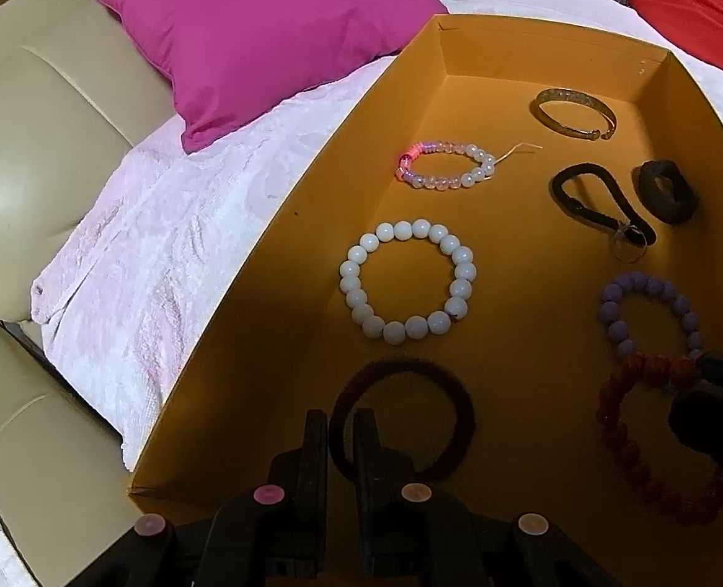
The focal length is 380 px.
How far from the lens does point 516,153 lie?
0.677 ft

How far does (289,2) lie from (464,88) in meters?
0.192

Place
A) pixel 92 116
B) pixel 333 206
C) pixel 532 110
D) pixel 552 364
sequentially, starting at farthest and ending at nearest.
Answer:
1. pixel 92 116
2. pixel 532 110
3. pixel 333 206
4. pixel 552 364

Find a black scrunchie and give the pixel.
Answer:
(666, 191)

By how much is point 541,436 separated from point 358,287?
10.0 cm

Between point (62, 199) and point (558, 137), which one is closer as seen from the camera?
point (558, 137)

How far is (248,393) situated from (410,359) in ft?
0.209

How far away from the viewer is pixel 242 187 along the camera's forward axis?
251 millimetres

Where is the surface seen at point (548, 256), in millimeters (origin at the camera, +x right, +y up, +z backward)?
(87, 18, -161)

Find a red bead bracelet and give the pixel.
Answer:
(644, 443)

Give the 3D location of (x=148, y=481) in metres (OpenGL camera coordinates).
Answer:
(-0.064, -0.056, -0.091)

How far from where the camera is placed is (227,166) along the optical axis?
275mm

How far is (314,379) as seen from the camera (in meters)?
0.154

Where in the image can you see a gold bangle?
(572,111)

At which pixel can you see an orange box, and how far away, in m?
(271,243), 0.133 m

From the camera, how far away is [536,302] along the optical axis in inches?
5.89

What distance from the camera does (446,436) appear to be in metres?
0.129

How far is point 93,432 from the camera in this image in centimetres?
20.1

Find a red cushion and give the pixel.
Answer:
(688, 8)

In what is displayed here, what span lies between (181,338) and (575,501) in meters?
0.203

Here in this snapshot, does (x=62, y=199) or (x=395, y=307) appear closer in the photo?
(x=395, y=307)

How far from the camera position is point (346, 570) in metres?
0.106

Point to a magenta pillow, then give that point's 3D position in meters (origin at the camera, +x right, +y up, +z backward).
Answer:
[247,2], at (-0.102, 0.284, -0.275)
